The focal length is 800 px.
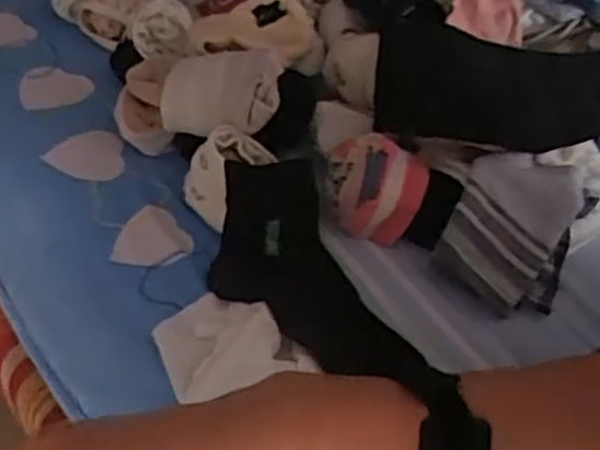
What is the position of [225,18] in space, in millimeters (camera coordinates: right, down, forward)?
(-60, -166, 646)

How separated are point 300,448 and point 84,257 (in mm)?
348

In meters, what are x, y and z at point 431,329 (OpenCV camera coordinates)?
(0.098, 0.077, 0.588)

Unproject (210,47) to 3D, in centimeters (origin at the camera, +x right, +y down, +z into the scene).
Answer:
(-7.1, -14.1, 64.2)

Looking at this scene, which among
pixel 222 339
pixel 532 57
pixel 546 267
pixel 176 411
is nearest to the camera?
pixel 176 411

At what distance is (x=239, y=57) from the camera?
61.4 cm

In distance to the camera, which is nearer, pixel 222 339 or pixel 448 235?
pixel 222 339

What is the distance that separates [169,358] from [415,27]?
1.101ft

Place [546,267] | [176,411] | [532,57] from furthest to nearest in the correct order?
[532,57]
[546,267]
[176,411]

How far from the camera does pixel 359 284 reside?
0.607 meters

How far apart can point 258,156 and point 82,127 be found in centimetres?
18.6

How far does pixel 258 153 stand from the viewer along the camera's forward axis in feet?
1.988

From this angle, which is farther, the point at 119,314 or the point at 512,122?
the point at 512,122

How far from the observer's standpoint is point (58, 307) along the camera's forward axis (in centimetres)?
58.5

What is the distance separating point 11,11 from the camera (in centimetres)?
78.6

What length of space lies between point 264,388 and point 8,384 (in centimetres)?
50.3

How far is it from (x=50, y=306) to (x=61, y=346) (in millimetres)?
31

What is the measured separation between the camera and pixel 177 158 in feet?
2.254

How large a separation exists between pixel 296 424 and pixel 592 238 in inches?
16.28

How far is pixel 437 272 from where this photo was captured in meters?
0.616

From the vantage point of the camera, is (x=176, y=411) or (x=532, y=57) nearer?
(x=176, y=411)

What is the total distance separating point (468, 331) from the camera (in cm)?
59.2

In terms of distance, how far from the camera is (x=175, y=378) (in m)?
0.558
